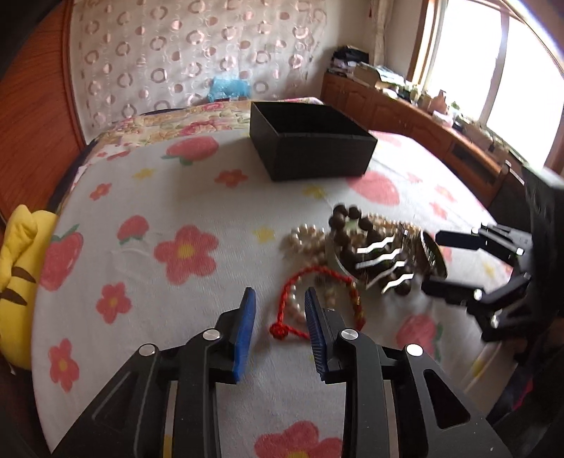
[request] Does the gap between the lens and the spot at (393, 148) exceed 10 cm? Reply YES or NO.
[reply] YES
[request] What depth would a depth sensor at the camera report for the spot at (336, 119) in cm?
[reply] 28.0 cm
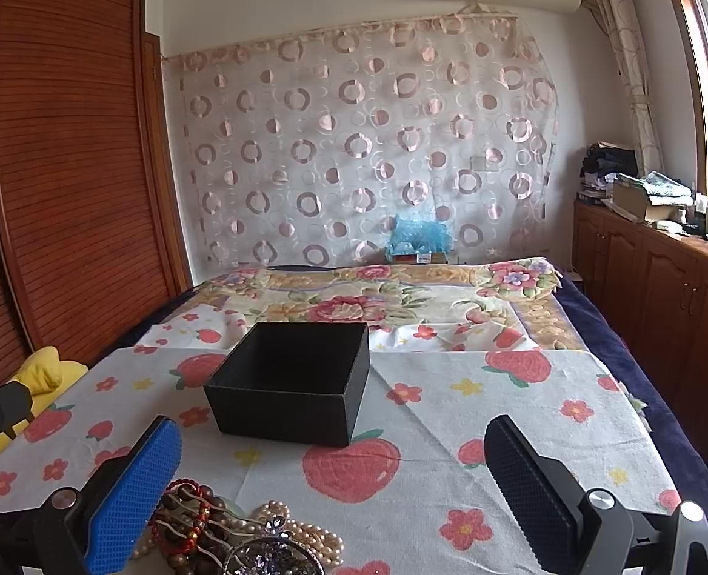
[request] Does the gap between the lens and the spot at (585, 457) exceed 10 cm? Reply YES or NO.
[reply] YES
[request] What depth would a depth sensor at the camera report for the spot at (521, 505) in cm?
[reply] 7.4 cm
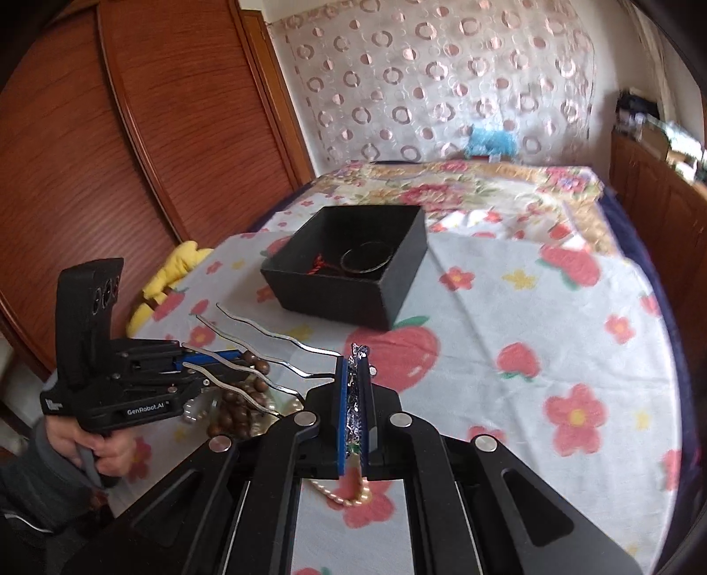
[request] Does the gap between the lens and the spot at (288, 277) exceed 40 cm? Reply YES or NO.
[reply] NO
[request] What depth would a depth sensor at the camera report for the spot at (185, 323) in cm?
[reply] 32.9 cm
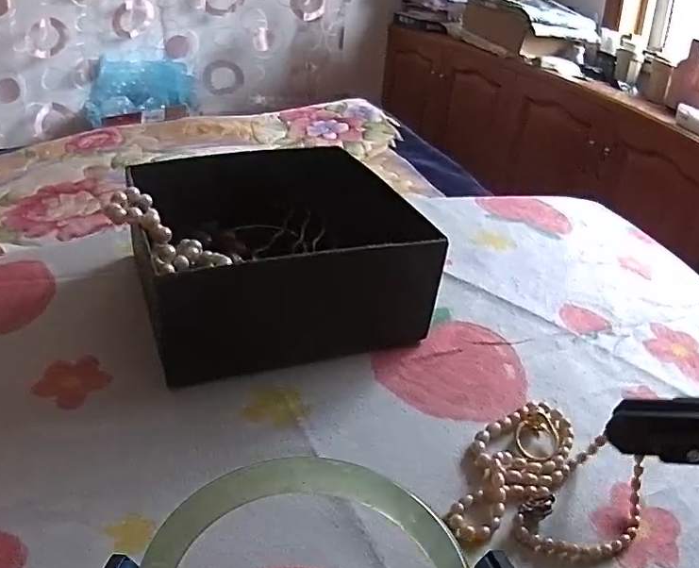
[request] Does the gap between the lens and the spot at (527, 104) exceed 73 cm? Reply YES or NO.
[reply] YES
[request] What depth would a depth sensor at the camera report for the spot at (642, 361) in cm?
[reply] 29.9 cm
